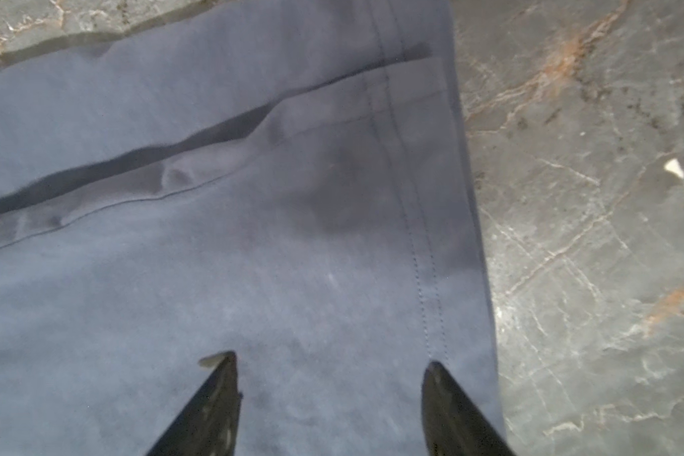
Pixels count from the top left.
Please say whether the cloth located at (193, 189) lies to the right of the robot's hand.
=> no
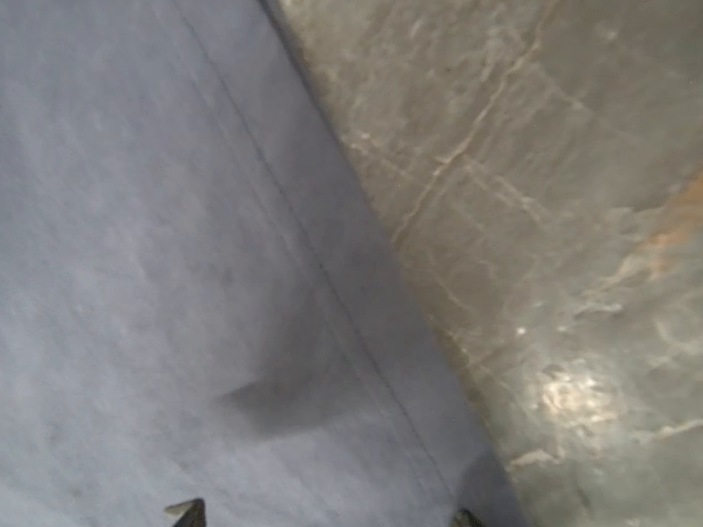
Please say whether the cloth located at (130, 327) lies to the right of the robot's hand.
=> no
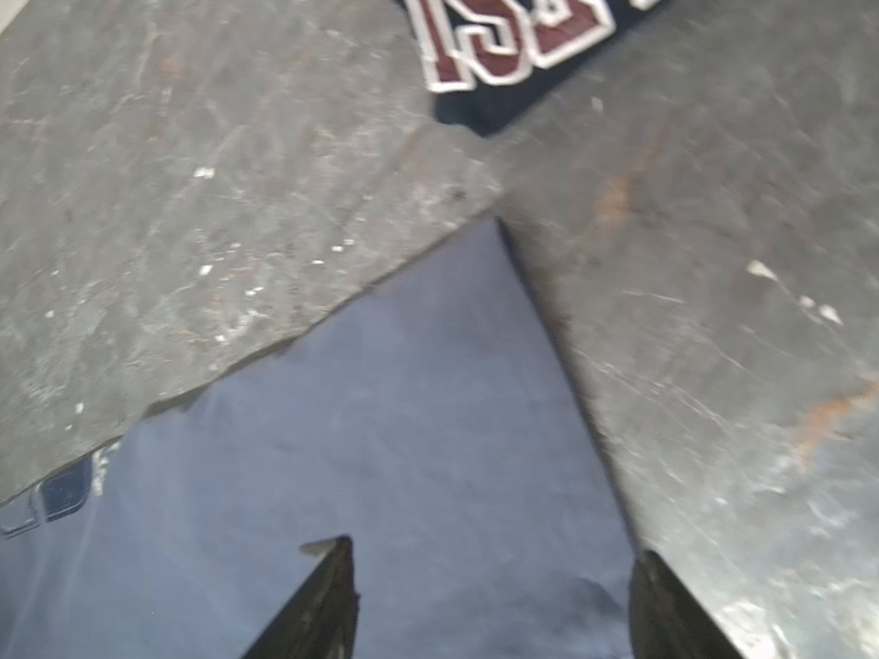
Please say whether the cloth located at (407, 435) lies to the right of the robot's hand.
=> no
